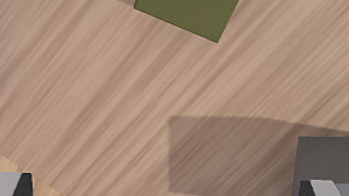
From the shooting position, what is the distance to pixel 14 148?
26.7 centimetres

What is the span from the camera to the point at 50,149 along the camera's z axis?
0.267 meters

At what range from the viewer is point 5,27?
24.4 cm

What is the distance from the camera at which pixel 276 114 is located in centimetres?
25.9

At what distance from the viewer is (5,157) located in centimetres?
26.9

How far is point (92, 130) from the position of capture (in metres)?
0.263

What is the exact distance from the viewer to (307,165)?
0.243 meters
